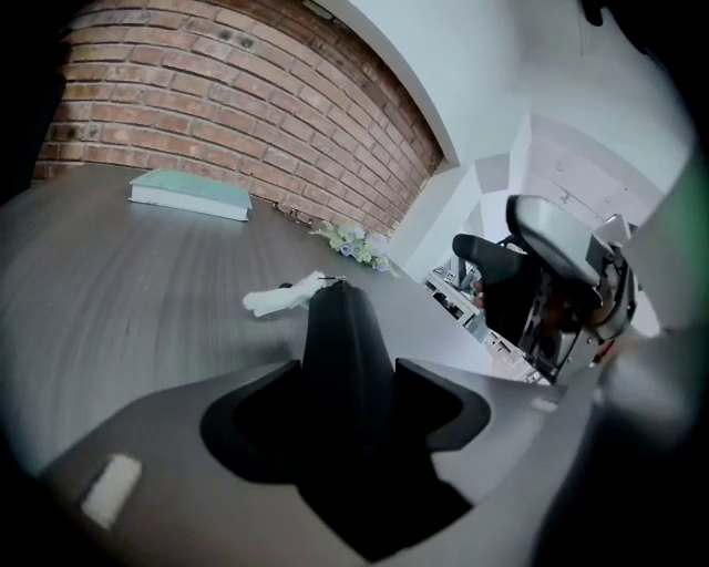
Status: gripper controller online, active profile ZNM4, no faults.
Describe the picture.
A wide-angle view from a gripper shows a grey table with a book, a white object and some flowers near a brick wall, with robotic equipment on the right.
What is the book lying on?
A grey tabletop.
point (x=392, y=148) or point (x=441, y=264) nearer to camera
point (x=392, y=148)
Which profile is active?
ZNM4
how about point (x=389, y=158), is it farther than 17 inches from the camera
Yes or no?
yes
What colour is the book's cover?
The book's cover is pale green.
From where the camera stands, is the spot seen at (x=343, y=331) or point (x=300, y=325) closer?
spot seen at (x=343, y=331)
